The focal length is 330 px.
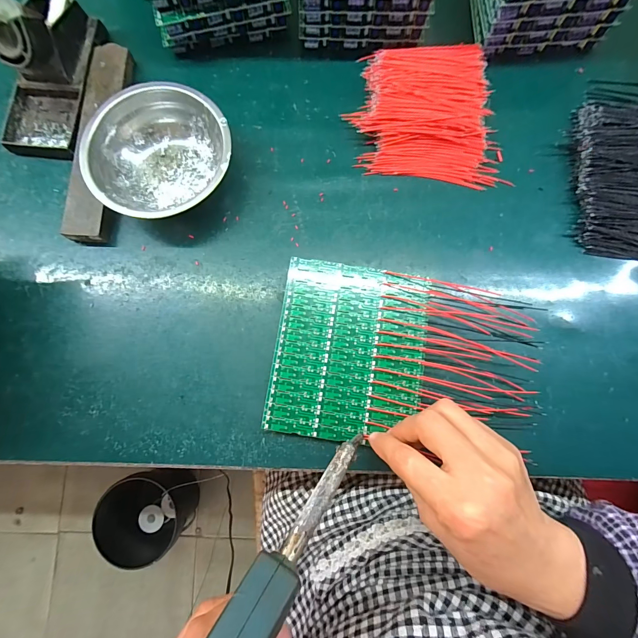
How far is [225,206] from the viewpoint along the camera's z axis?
1.042 feet

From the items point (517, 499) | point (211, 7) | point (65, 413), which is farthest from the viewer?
point (211, 7)

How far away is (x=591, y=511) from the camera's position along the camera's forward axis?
23.9cm

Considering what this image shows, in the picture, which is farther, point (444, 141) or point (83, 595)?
point (83, 595)

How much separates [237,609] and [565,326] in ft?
1.064

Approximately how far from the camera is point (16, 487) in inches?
33.08

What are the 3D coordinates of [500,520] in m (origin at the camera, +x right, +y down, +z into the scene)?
(0.100, 0.112, 0.177)

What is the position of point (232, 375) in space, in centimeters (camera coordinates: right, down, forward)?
(-7.7, 5.1, 28.7)

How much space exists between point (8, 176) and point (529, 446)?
0.544 metres

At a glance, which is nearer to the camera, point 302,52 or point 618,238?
point 618,238

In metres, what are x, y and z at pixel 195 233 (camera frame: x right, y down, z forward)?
(-0.118, -0.081, 0.311)

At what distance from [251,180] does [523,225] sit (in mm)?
264

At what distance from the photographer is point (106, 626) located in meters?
0.806

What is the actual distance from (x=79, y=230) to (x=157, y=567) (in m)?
0.912

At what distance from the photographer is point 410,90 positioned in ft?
1.035

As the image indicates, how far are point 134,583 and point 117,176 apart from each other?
997 mm

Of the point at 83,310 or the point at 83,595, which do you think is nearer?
the point at 83,310

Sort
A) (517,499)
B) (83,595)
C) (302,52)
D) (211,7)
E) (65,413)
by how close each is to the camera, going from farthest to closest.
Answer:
1. (83,595)
2. (302,52)
3. (211,7)
4. (65,413)
5. (517,499)

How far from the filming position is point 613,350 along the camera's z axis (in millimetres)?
288

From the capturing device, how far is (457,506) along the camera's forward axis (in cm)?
17.8

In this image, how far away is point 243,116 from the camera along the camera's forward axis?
1.101 ft

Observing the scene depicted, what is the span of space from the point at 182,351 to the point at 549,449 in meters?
0.326

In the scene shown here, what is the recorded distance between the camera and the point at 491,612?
0.229 m
